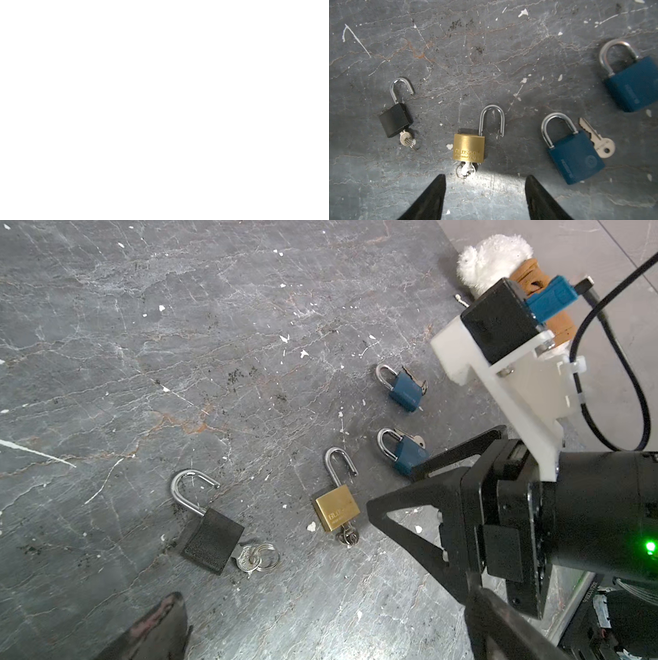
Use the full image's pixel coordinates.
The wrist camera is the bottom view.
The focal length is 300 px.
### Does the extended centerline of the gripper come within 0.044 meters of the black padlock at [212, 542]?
No.

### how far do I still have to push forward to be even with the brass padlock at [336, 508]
~0.137 meters.

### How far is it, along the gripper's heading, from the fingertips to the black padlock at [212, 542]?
~0.086 meters.

